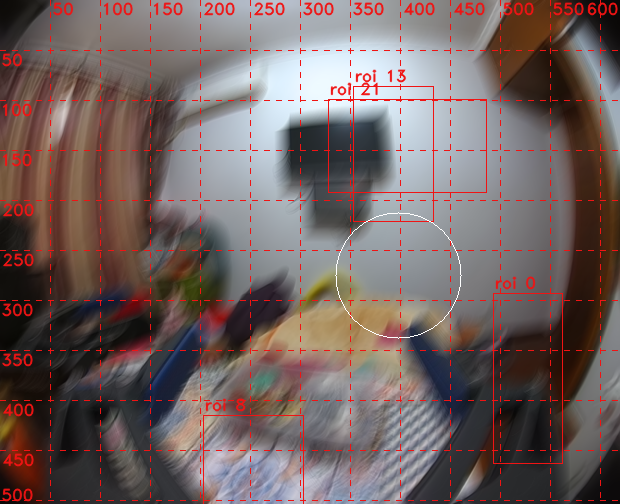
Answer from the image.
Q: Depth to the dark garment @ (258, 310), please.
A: 1.07 m
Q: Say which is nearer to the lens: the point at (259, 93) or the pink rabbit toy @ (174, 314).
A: the pink rabbit toy @ (174, 314)
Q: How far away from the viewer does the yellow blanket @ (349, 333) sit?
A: 0.88 m
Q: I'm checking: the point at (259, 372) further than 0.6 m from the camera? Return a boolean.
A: false
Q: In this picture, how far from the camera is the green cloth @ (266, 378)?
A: 0.38 m
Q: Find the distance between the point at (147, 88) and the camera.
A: 1.54 m
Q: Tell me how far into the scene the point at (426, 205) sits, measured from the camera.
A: 1.48 m
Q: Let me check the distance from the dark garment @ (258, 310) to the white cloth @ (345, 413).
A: 0.83 m
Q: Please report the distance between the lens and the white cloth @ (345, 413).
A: 0.28 m
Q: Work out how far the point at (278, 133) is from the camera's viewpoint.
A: 1.69 m
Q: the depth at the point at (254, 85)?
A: 1.55 m
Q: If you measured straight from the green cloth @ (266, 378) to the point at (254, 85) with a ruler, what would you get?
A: 2.01 m
